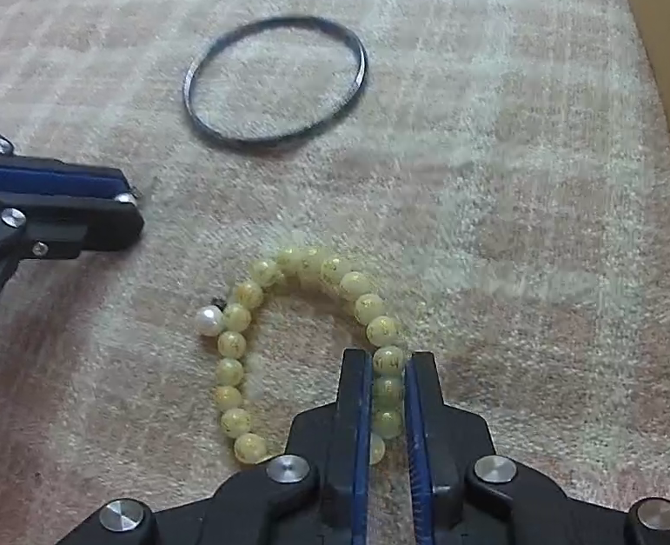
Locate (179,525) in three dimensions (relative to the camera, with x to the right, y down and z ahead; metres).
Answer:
(-0.023, 0.037, 0.069)

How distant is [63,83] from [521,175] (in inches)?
7.96

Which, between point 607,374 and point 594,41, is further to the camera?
point 594,41

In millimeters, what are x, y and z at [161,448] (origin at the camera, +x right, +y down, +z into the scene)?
(-48, 49, 137)

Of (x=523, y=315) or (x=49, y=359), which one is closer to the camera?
(x=523, y=315)

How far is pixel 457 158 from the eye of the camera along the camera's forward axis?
0.156 m

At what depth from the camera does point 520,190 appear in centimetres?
14.7

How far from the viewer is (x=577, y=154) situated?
148 millimetres

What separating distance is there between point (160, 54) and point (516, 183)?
6.17 inches

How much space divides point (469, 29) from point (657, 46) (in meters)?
0.070

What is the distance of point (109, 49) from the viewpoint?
0.714 ft

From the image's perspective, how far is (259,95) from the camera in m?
0.183

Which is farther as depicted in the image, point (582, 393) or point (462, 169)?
point (462, 169)

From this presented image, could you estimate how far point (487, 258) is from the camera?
0.141 m

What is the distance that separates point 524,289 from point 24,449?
158mm

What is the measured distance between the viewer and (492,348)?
0.429ft

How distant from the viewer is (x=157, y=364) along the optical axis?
0.147m
